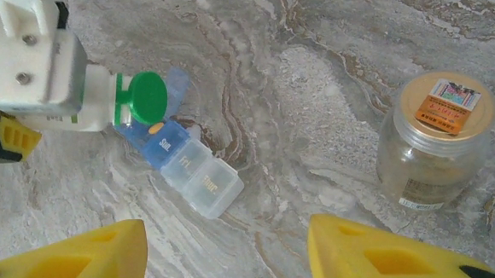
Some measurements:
Tell me how much farther the gripper must advance to line up with the green cap located at (x=145, y=95).
Approximately 15.2 cm.

How far do the fingertips need to slide left or right to match up with the green cap located at (x=145, y=95)?
5.6 cm left.

